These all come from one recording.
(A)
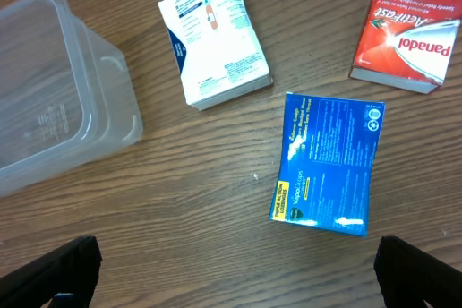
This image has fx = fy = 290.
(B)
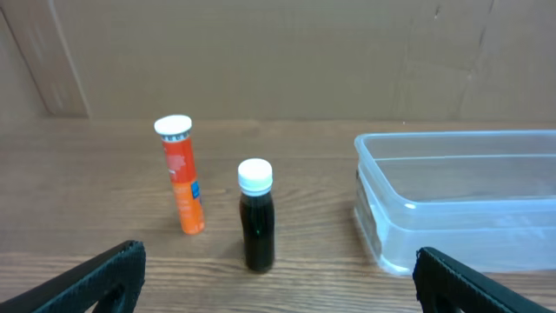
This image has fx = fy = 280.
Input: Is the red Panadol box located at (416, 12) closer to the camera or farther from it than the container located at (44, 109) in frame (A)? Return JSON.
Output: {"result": "closer"}
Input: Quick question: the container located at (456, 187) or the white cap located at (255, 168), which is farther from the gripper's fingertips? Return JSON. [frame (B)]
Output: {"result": "container"}
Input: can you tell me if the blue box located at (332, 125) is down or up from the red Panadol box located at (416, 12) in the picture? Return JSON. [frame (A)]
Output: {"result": "down"}
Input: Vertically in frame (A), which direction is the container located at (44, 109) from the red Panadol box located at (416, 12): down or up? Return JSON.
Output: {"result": "down"}
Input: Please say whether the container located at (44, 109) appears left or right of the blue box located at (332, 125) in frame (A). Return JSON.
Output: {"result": "left"}
